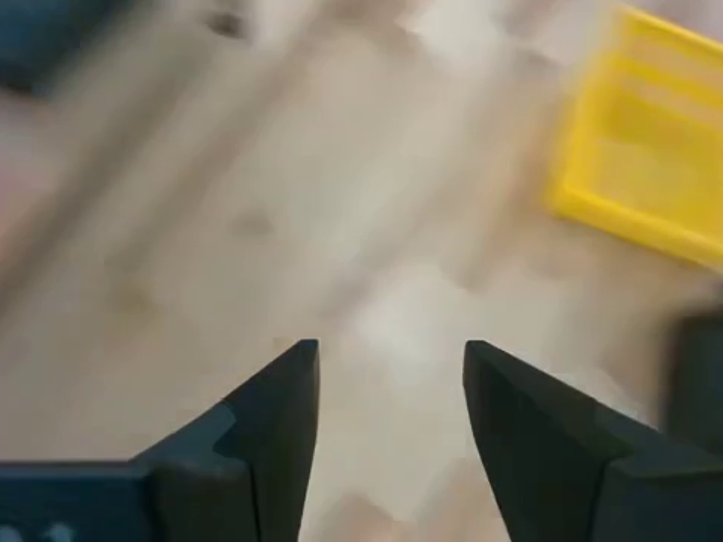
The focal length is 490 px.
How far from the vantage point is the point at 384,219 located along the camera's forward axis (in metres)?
0.33

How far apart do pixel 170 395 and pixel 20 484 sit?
292mm

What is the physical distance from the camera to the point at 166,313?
30.5 cm

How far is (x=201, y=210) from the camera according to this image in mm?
313

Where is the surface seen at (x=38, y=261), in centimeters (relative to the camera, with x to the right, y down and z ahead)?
(-19.7, -0.6, 29.0)

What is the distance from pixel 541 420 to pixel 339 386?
0.833 ft

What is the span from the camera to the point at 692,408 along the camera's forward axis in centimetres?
33.9

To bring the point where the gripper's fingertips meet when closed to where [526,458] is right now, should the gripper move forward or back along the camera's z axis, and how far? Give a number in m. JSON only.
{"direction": "back", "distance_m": 0.033}

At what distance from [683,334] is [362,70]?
0.962 ft

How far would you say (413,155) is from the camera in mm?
334

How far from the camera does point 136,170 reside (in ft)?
1.01

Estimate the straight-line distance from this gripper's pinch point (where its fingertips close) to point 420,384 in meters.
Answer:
0.22

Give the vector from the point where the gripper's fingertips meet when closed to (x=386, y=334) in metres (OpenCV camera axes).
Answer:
(0.009, 0.022, 0.213)

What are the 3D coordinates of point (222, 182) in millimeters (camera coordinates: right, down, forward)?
(-91, -57, 316)

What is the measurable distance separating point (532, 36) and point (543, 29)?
11mm

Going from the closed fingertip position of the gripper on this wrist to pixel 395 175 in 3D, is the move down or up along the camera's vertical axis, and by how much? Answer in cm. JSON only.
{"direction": "up", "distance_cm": 8.5}

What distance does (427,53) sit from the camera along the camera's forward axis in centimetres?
34.1

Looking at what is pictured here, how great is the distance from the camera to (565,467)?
66mm

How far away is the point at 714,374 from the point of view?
34.7cm

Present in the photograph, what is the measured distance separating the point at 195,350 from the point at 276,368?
0.24 metres

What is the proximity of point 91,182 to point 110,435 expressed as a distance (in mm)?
158

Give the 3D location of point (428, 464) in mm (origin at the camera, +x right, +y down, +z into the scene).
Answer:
(44, 128, 321)
